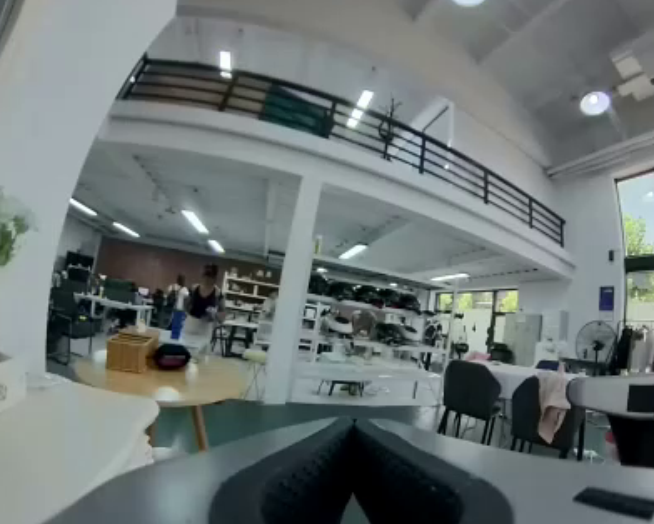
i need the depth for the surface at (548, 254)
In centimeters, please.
Depth: 368.7 centimeters.
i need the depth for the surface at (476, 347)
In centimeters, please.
Depth: 510.7 centimeters.
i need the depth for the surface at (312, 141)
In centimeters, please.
Depth: 264.9 centimeters.
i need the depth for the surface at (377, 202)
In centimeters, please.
Depth: 289.8 centimeters.
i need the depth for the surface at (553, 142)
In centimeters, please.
Depth: 421.6 centimeters.
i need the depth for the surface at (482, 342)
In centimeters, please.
Depth: 501.8 centimeters.
